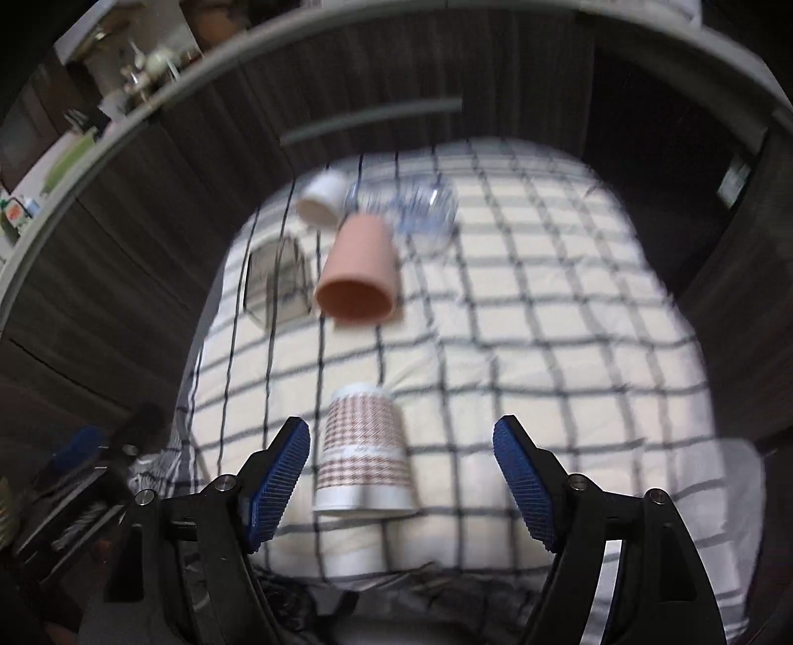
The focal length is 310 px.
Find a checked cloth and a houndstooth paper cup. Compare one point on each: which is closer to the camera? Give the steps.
Checked cloth: pixel (545, 348), depth ≈ 26.0 cm
Houndstooth paper cup: pixel (365, 449), depth ≈ 18.9 cm
Depths: 18.9 < 26.0
Answer: houndstooth paper cup
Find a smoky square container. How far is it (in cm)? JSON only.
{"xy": [278, 278], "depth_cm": 33.3}
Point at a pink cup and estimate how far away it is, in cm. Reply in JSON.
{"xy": [360, 273], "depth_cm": 25.1}
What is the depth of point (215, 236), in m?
1.018
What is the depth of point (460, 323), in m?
0.290
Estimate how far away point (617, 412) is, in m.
0.216
